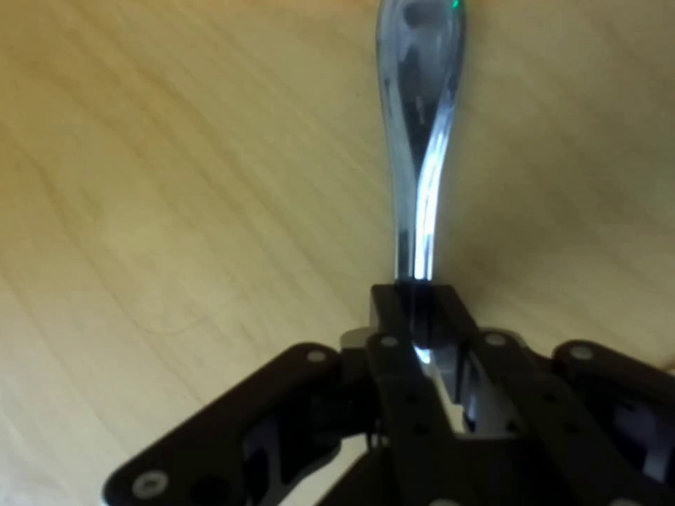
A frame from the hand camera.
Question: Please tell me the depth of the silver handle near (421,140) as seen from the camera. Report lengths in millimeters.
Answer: about 157 millimeters

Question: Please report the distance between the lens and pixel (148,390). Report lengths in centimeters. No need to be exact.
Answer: about 22 centimeters

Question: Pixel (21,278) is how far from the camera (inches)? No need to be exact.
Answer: about 9 inches

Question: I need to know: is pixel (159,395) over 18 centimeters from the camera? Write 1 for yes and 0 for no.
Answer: 1

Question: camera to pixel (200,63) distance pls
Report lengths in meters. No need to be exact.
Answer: about 0.18 meters

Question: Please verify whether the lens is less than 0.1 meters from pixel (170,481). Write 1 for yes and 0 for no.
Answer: 1

